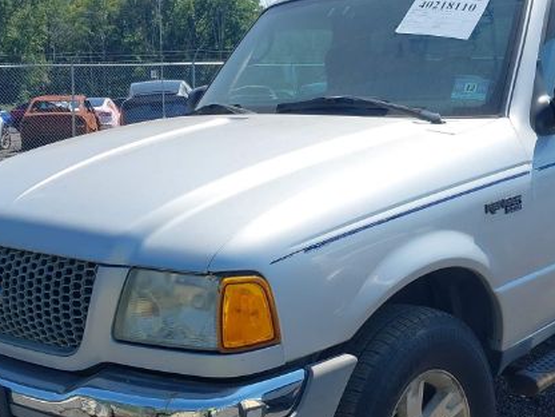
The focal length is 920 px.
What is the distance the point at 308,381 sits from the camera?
2.53m

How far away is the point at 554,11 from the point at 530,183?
0.94 metres

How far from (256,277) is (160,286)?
10.7 inches

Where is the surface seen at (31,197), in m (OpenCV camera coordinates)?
(-0.80, -0.04, 2.99)

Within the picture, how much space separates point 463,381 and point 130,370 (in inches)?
46.2

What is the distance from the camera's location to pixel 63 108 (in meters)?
20.1

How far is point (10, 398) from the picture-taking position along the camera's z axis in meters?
2.70

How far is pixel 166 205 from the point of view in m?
2.71

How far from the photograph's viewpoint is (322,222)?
8.67 ft

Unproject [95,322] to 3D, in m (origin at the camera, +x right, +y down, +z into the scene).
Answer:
(-0.51, 0.32, 2.57)

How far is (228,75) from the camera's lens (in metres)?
4.55

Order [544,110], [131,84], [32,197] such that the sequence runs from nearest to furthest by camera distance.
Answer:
1. [32,197]
2. [544,110]
3. [131,84]

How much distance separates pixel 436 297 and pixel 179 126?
1.29 m

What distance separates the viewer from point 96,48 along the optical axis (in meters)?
80.2

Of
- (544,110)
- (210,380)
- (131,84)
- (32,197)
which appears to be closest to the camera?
(210,380)

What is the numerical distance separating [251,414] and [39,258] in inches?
32.8

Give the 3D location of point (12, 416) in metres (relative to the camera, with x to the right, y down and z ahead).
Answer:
(-0.79, 0.62, 2.72)

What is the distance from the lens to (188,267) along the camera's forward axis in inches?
97.0

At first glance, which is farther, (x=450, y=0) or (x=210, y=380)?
(x=450, y=0)

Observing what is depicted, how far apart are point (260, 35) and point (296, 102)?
0.85 meters

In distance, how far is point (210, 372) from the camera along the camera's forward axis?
8.03 feet

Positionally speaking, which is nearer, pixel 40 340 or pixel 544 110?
pixel 40 340

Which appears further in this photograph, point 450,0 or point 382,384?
point 450,0
